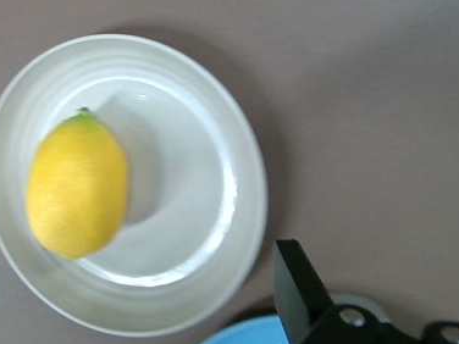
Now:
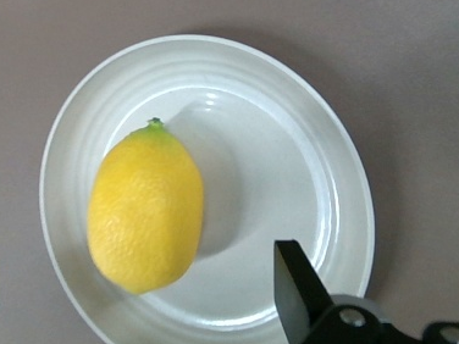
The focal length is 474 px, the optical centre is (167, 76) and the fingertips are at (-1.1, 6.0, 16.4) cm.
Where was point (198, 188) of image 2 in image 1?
[123, 167]
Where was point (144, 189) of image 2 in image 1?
[74, 170]
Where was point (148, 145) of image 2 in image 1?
[77, 132]
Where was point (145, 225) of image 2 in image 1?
[76, 200]
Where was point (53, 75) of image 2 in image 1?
out of view
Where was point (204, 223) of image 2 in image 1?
[129, 196]
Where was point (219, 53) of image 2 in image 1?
[139, 49]
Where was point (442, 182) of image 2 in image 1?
[323, 153]
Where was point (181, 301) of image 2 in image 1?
[111, 264]
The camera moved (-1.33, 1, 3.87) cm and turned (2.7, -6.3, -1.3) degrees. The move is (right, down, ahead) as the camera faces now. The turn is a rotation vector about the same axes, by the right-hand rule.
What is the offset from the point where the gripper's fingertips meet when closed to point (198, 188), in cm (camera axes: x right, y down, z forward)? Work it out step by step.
Match in image 1: (123, 167)
Lens distortion: small
Without the rotation = (123, 167) rotated by (-2.7, 6.3, 1.3) degrees = (173, 190)
Parallax in x = 173 - 198 = -25 px
Pixels from centre = 173 - 167 = 6 px
Depth = (focal length × move right - pixels from centre × move ahead) / parallax = (474 × (-1.33) - 6 × 3.87) / (-25) = (-630.42 - 23.22) / (-25) = -653.64 / (-25) = 26.1 cm
Right of the camera = (x - centre x) × depth / focal length = (198 - 167) × 26.1 / 474 = 1.7 cm
Down from the camera = (y - centre y) × depth / focal length = (188 - 76) × 26.1 / 474 = 6.2 cm
From the fingertips = (right, down, depth) - fingertips = (1.7, 6.2, 26.1) - (-1.1, 6.0, 16.4) = (2.8, 0.2, 9.7) cm
Between the fingers? no
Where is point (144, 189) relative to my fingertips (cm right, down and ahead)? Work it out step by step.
Match in image 1: (74, 170)
Lens distortion: small
Without the rotation = (74, 170) rotated by (-2.7, 6.3, 1.3) degrees = (124, 190)
Parallax in x = 124 - 144 = -20 px
Pixels from centre = 124 - 167 = -43 px
Depth = (focal length × move right - pixels from centre × move ahead) / parallax = (474 × (-1.33) - (-43) × 3.87) / (-20) = (-630.42 - (-166.41)) / (-20) = -464.01 / (-20) = 23.2 cm
Right of the camera = (x - centre x) × depth / focal length = (144 - 167) × 23.2 / 474 = -1.1 cm
Down from the camera = (y - centre y) × depth / focal length = (189 - 76) × 23.2 / 474 = 5.5 cm
From the fingertips = (right, down, depth) - fingertips = (-1.1, 5.5, 23.2) - (-1.1, 6.0, 16.4) = (0.0, -0.5, 6.8) cm
Between the fingers? no
